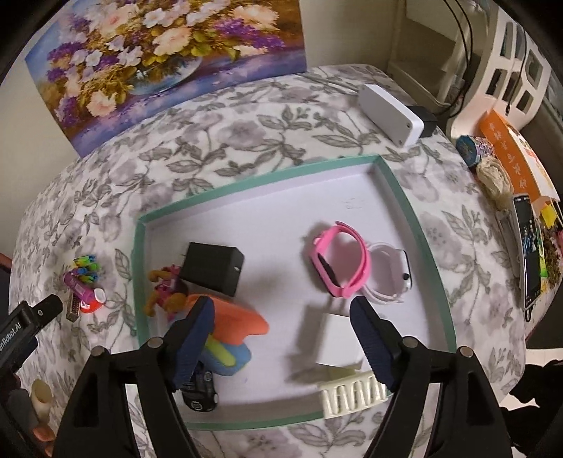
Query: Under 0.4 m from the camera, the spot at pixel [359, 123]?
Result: Yes.
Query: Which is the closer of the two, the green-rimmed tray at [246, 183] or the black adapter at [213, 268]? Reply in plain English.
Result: Out of the green-rimmed tray at [246, 183] and the black adapter at [213, 268], closest to the camera is the black adapter.
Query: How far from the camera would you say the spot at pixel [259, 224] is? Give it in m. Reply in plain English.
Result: Seen from the camera, the spot at pixel [259, 224] lies at a depth of 0.221 m.
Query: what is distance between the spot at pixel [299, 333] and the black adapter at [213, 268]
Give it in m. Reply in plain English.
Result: As the crow flies, the spot at pixel [299, 333] to the black adapter at [213, 268] is 0.095 m.
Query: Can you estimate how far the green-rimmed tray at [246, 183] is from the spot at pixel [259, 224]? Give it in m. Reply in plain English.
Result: The Euclidean distance from the spot at pixel [259, 224] to the green-rimmed tray at [246, 183] measures 0.044 m.
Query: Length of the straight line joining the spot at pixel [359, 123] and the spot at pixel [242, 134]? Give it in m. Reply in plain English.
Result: The Euclidean distance from the spot at pixel [359, 123] to the spot at pixel [242, 134] measures 0.171 m.
